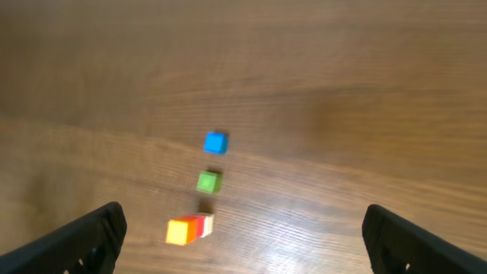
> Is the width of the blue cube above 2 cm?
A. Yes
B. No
A
